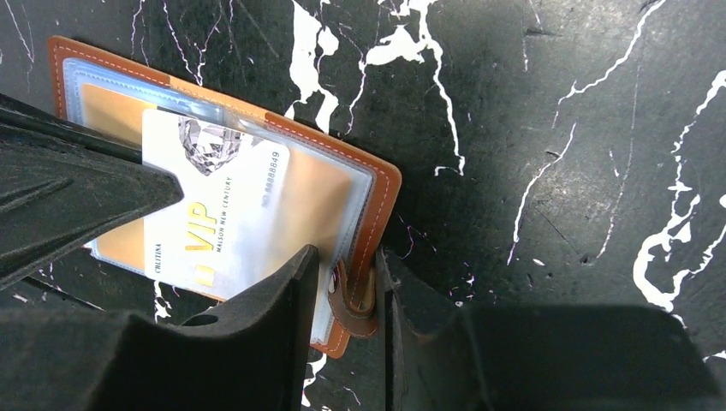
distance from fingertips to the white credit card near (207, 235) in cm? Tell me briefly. 6.1 centimeters.
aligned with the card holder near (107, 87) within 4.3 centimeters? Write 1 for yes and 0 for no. 0
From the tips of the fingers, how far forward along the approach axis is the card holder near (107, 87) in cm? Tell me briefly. 5.2 centimeters or so.
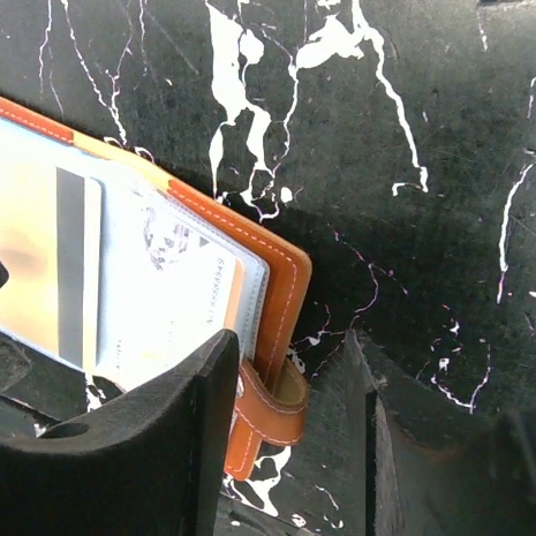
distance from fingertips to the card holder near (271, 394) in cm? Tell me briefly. 2.7 centimeters.
